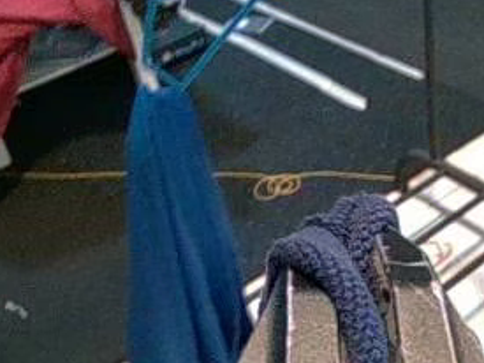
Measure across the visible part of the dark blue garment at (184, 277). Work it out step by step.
Physical span ≈ 12.3 cm
Edges: (130, 278), (239, 277)
Apparent span = √((239 − 130)² + (278 − 277)²) = 109 px
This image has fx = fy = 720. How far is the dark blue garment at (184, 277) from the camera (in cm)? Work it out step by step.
Depth = focal length × physical span ÷ apparent span = 720 × 12.3 ÷ 109 = 81.2 cm
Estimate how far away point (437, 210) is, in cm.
152.8
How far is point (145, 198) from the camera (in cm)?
75.4
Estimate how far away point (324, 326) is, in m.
0.08
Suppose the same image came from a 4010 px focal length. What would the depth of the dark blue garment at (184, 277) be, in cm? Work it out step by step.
Depth = focal length × physical span ÷ apparent span = 4010 × 12.3 ÷ 109 = 452.5 cm
